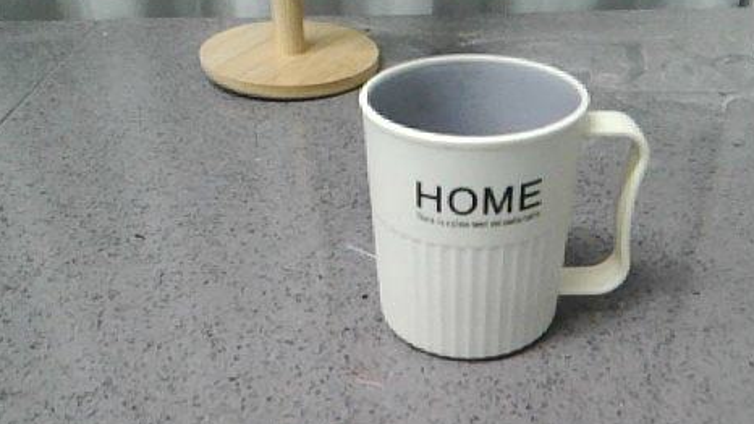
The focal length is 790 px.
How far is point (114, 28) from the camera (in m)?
0.653
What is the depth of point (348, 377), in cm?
31.2
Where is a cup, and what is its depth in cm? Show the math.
Position in the image: (442, 280)
Edge pixels: (497, 56), (526, 345)
Size in pixels = sqrt((526 - 497)^2 + (345 - 56)^2) = 290 px
Real size: about 11.6 cm
Depth = focal length * real size / size in pixels = 790 * 11.6 / 290 = 31.6 cm
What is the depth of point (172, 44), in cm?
62.4
